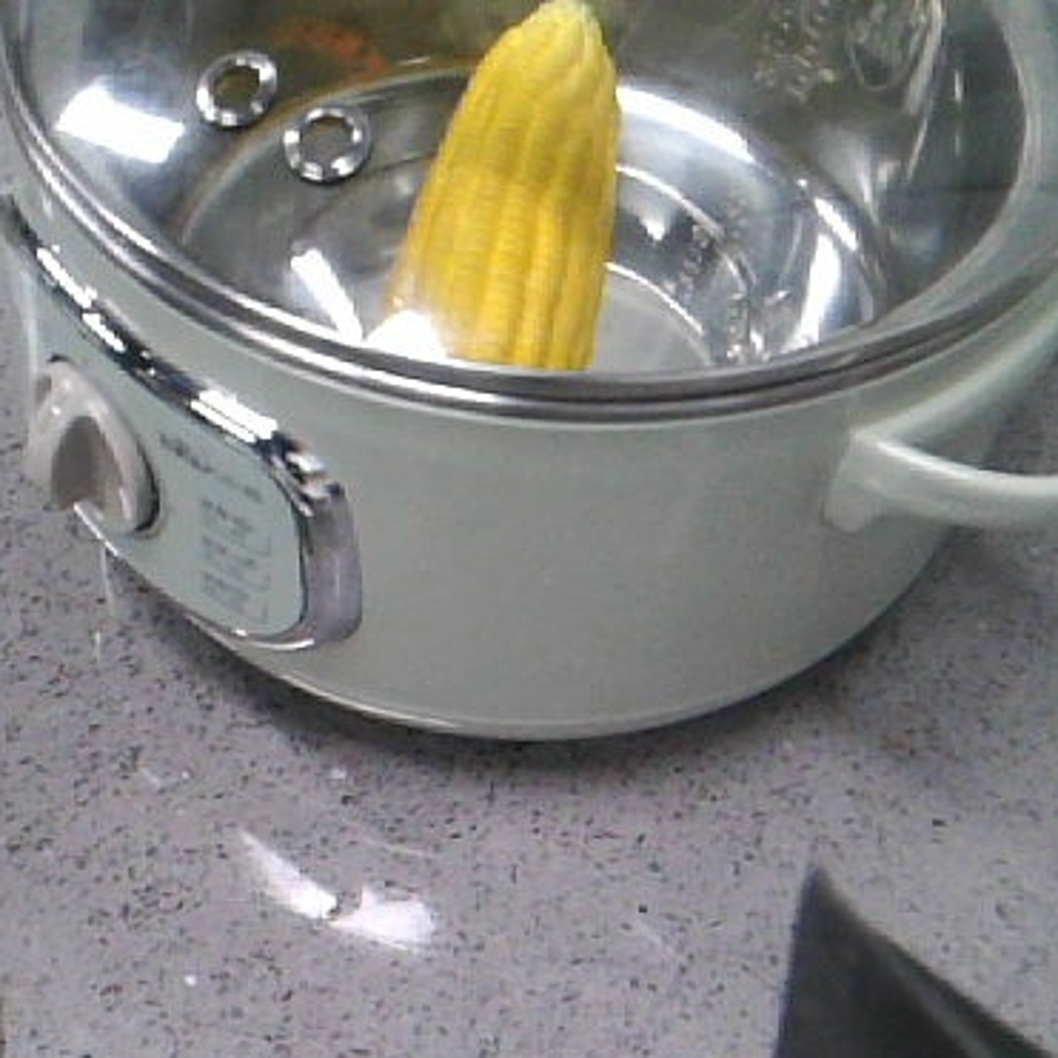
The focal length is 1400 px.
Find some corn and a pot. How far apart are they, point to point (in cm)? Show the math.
Corn: at (506, 249), depth ~ 31.9 cm
Pot: at (449, 543), depth ~ 26.6 cm
Gap across the image ~ 7.2 cm
Depth gap = 31.9 - 26.6 = 5.3 cm
Distance = sqrt(gap across the image**2 + depth gap**2) = sqrt(7.2**2 + 5.3**2) = 8.9 cm
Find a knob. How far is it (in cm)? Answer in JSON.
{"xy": [86, 457], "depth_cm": 29.6}
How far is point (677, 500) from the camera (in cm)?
25.6
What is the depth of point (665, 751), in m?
0.36
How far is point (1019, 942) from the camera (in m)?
0.33
